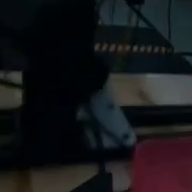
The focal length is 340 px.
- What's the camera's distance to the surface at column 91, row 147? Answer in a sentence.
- From the lens, the surface at column 91, row 147 is about 34cm away.
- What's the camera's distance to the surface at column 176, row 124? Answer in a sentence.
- From the lens, the surface at column 176, row 124 is about 42cm away.
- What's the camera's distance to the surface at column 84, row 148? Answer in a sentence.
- From the lens, the surface at column 84, row 148 is about 33cm away.
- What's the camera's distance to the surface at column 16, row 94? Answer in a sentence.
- From the lens, the surface at column 16, row 94 is about 42cm away.
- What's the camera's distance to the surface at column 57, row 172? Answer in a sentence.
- From the lens, the surface at column 57, row 172 is about 33cm away.
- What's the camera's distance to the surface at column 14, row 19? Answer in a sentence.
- From the lens, the surface at column 14, row 19 is about 25cm away.
